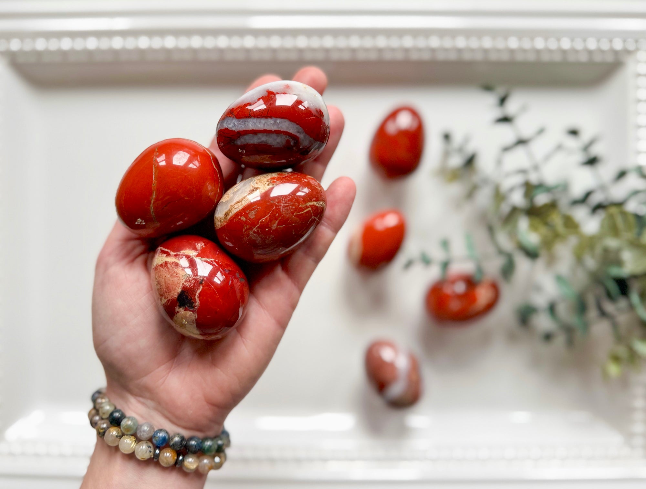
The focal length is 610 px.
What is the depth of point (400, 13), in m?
0.375
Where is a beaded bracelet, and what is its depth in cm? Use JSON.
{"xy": [159, 438], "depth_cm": 28.9}
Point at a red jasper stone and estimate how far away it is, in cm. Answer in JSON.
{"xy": [275, 125], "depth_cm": 27.5}
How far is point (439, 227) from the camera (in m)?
0.395
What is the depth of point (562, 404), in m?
0.404
